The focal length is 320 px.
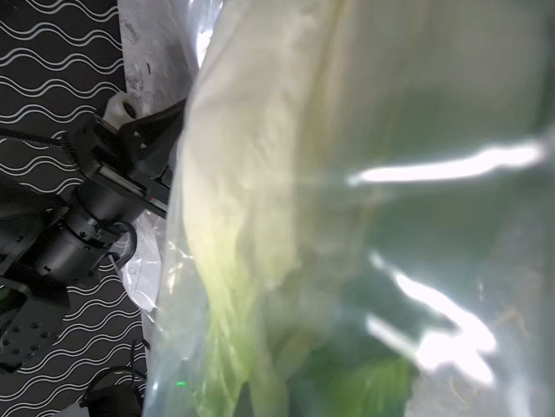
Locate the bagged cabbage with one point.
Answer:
(271, 187)

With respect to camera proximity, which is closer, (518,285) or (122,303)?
(518,285)

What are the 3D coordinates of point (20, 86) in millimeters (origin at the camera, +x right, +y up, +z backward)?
(-431, 189, -528)

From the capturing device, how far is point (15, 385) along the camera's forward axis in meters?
0.610

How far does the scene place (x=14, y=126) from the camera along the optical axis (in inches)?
21.00

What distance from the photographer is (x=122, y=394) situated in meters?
0.440

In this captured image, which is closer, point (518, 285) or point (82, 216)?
point (518, 285)

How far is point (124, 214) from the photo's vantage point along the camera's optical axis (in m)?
0.291

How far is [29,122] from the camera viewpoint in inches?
21.43

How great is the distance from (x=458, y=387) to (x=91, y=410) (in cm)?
45.2

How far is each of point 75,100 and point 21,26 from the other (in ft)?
0.396

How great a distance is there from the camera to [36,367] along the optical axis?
62.7cm

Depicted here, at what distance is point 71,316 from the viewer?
2.124 ft

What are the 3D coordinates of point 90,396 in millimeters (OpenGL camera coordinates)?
(-257, -241, -421)

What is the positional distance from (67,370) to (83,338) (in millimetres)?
73

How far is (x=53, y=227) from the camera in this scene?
27.9 cm

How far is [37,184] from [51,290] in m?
0.380
